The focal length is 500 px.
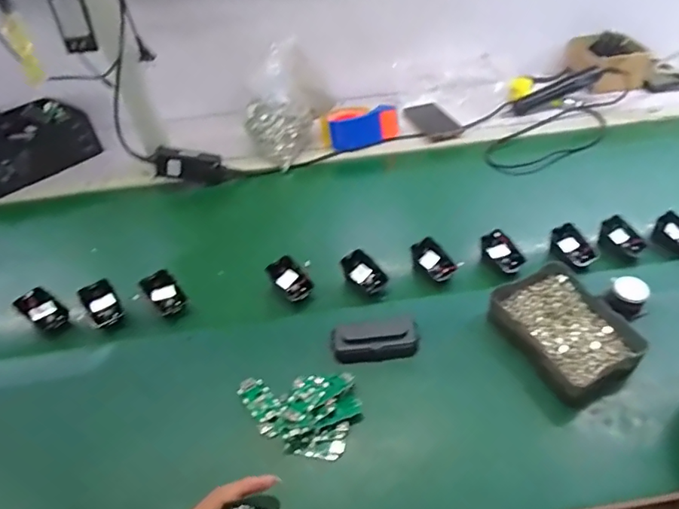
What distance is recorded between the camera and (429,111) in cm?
114.2

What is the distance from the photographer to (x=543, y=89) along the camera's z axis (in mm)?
1062

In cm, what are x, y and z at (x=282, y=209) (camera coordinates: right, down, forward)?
(-10.6, -8.5, 95.5)

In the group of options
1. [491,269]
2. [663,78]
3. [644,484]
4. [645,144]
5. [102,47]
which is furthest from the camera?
[663,78]

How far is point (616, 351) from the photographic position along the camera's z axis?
22.06 inches

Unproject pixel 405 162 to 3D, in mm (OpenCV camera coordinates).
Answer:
(133, -185, 988)

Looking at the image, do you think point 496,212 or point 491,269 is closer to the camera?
point 491,269

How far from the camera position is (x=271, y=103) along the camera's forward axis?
3.228 ft

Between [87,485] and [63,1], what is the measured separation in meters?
0.774

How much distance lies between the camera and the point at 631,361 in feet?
1.777

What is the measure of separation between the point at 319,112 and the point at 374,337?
0.655 metres

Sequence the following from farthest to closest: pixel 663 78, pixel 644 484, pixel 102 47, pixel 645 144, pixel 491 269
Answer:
pixel 663 78 > pixel 645 144 > pixel 102 47 > pixel 491 269 > pixel 644 484

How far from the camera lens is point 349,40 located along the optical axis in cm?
125.7

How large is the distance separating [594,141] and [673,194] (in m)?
0.191

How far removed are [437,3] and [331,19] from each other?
0.877 feet

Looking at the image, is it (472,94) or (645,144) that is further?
(472,94)

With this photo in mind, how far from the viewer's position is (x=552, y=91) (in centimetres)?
106.0

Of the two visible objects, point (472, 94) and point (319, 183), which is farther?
point (472, 94)

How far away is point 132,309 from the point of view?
71.9cm

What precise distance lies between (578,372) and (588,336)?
0.205ft

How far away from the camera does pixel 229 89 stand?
124.7 cm

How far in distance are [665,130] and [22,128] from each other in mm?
1341

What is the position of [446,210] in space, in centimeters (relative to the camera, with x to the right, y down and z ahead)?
(20.9, -8.6, 95.0)
